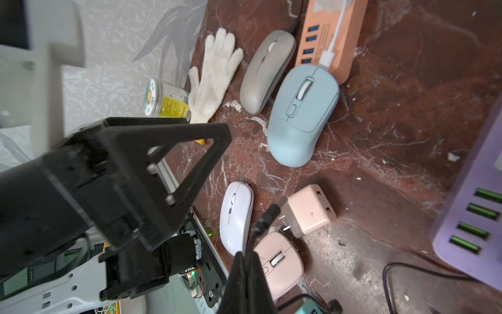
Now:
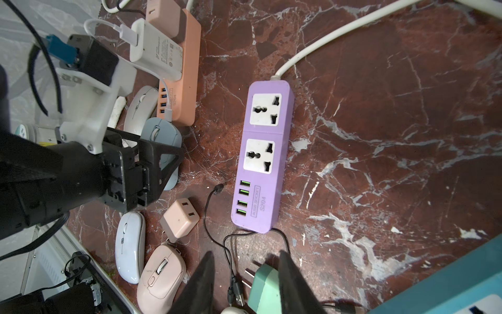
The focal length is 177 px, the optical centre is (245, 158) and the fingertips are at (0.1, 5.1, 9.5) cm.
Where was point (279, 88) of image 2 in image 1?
out of view
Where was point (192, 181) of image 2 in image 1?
[329, 164]
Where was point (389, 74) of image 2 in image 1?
out of view
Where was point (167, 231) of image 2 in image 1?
[290, 221]
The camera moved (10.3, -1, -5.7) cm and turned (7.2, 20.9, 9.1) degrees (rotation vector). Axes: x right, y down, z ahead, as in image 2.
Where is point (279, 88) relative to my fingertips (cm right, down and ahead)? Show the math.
In image 1: out of view, so can't triangulate
Depth by eye ≈ 19.6 cm
Right of the camera ≈ 3.8 cm
Down from the camera ≈ -7.2 cm
Offset = (right, down, depth) - fingertips = (3.8, -7.2, 19.6) - (0.1, 5.1, 9.5) = (3.7, -12.3, 10.1) cm
Between the fingers? no
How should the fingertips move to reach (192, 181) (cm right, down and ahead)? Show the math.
In image 1: (329, 164)
Lens distortion: small
Without the rotation = (329, 164) rotated by (-7.2, -20.9, -9.1) degrees = (261, 178)
Shift in x = 261 - 192 = 69 px
Pixels from centre = 261 - 245 = 16 px
Depth = (focal length · move right - pixels from centre · move ahead) / shift = (177 · 10.3 - 16 · (-5.7)) / 69 = (1823.1 - (-91.2)) / 69 = 1914.3 / 69 = 27.7 cm
Right of the camera ≈ -8.3 cm
Down from the camera ≈ 3.4 cm
Offset = (right, down, depth) - fingertips = (-8.3, 3.4, 27.7) - (0.1, 5.1, 9.5) = (-8.4, -1.7, 18.2) cm
Between the fingers? no
